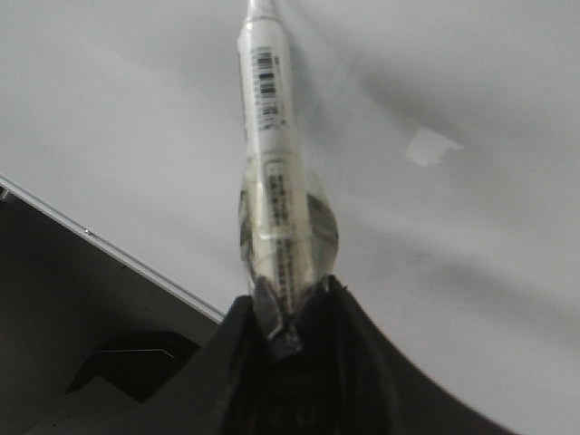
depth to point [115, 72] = 0.21 m
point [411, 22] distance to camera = 0.14 m
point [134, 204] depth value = 0.29 m
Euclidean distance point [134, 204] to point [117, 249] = 0.08 m
